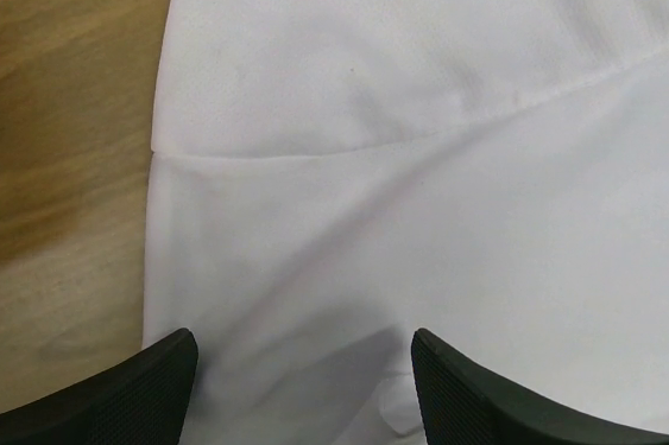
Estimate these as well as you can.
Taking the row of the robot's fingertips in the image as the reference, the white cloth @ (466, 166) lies above it.
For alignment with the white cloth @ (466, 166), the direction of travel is right.
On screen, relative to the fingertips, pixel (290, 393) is lower.
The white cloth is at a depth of 15 cm.
